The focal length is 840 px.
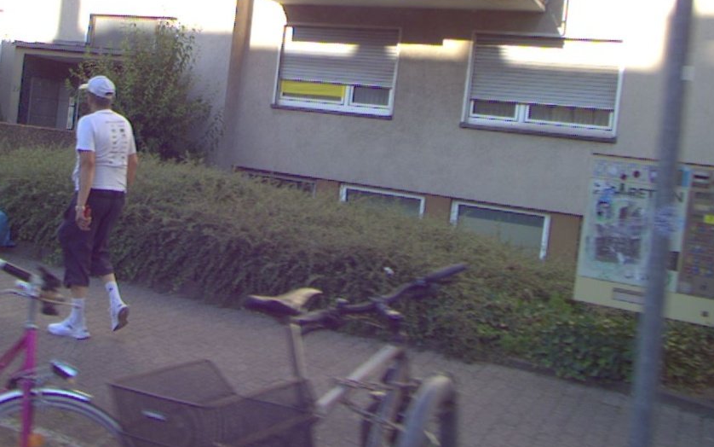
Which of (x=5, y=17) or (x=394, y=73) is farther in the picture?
(x=5, y=17)

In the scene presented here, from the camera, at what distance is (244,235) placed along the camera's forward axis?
286 inches

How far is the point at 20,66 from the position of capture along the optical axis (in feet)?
50.7

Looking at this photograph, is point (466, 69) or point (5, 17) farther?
point (5, 17)

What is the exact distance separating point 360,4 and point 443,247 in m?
7.01

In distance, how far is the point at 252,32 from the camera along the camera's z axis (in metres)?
15.4

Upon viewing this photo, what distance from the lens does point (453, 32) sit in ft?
46.1

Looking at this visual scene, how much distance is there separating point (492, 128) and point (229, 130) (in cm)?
473

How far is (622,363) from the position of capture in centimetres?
623

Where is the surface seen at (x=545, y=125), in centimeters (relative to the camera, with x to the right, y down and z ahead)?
(288, -149, 1369)

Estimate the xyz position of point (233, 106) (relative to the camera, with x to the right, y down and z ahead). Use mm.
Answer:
(-2306, -2087, 15304)

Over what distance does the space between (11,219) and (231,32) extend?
7797 mm

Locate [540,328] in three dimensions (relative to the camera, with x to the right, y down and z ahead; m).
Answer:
(1.38, 0.77, 6.88)

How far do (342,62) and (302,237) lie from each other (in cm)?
785

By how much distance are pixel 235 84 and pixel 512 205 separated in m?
5.36

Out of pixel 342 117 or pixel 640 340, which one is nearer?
pixel 640 340

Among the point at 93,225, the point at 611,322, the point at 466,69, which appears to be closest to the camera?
the point at 93,225

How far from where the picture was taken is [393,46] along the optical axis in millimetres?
14519

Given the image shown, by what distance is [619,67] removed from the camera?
1323 cm

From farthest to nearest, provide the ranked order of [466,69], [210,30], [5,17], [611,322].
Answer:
[5,17]
[210,30]
[466,69]
[611,322]

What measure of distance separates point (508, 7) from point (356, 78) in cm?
285

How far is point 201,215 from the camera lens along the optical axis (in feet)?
25.0

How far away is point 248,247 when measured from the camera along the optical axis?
7.28 meters
